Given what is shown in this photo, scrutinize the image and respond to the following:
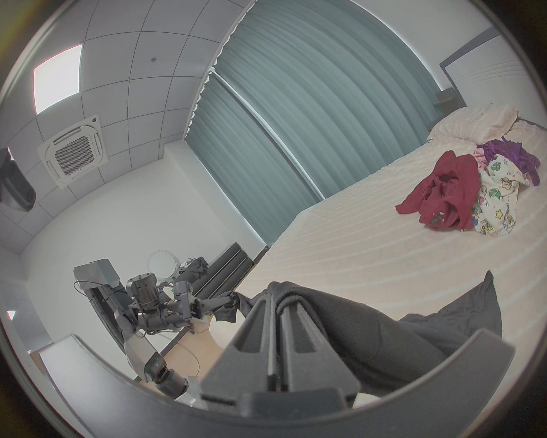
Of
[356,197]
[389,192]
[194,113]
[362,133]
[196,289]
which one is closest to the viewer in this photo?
[389,192]

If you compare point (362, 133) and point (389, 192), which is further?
point (362, 133)

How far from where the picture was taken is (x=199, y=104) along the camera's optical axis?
6.467 feet

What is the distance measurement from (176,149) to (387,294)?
3.473 metres

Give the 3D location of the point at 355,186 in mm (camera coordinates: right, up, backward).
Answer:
(706, 271, -1143)

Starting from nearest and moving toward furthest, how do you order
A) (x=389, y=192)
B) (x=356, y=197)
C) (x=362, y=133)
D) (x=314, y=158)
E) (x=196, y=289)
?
(x=389, y=192), (x=356, y=197), (x=362, y=133), (x=314, y=158), (x=196, y=289)

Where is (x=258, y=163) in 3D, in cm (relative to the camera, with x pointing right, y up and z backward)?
(-21.3, 80.5, -206.0)

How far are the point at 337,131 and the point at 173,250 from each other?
288.9cm

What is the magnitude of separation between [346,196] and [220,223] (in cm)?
214.0

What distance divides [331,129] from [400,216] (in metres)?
1.285

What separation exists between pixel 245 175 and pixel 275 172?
0.569 m

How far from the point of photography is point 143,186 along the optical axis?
7.141 feet

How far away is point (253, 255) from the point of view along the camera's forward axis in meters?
2.763

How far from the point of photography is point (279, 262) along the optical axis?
0.960 m

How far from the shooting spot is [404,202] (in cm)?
48.3

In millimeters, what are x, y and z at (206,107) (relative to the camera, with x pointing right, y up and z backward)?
(-1089, 1822, -1941)

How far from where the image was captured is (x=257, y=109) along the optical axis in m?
1.609

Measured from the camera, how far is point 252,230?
2.919 meters

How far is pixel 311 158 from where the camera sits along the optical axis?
164.7cm

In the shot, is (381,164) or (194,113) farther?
(194,113)

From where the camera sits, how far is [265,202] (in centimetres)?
239.4

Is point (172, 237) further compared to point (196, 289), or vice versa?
point (172, 237)

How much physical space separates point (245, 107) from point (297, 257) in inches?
77.06
